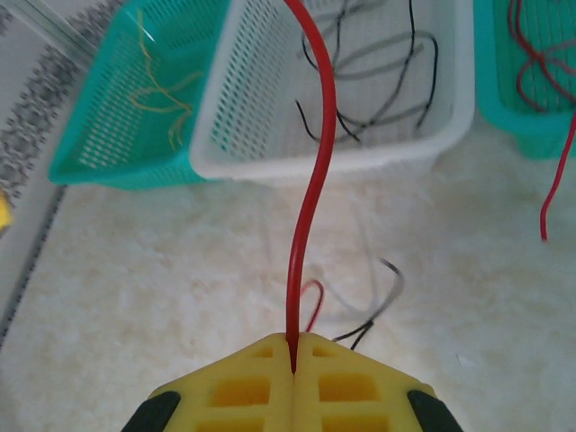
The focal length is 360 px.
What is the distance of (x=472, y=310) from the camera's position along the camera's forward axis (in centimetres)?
29.4

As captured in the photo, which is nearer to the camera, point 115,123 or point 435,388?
point 435,388

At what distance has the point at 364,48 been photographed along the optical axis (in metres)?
0.449

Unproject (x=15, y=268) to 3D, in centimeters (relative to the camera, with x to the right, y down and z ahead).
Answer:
(-50.4, 9.0, 64.8)

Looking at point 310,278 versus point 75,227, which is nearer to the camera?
point 310,278

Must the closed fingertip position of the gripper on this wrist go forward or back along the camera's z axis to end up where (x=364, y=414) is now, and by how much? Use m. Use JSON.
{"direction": "back", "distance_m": 0.035}

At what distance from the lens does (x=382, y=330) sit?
1.047 ft

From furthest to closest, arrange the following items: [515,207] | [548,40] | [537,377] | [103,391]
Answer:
[103,391] > [548,40] > [515,207] > [537,377]

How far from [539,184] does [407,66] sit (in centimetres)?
19.6

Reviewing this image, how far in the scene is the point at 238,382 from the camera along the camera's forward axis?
0.232 feet

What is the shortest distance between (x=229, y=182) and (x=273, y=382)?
422mm

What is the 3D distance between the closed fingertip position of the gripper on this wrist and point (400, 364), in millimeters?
246

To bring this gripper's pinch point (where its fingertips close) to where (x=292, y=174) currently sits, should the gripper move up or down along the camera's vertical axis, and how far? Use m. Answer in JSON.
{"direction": "up", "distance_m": 0.074}

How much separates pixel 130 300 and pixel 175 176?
0.579 feet

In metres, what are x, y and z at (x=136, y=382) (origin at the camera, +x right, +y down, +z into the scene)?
(-0.180, 0.194, 0.417)

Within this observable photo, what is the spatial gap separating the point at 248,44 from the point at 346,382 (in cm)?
45.6

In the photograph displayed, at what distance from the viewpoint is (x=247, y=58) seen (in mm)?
442

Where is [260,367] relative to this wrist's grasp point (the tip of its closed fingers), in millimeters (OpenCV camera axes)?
(-6, -5, -21)

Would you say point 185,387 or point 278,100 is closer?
point 185,387

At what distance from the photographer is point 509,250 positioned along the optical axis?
0.980 feet

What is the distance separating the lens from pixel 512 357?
0.270 m

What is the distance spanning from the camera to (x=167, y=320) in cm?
43.2

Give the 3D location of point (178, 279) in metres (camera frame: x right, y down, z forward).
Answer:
(-0.139, 0.076, 0.449)

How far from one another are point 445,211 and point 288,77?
28.1 centimetres

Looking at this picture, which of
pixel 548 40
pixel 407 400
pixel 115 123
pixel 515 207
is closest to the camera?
pixel 407 400

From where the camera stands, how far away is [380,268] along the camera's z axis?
1.122 ft

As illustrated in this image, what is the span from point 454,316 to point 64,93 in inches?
32.61
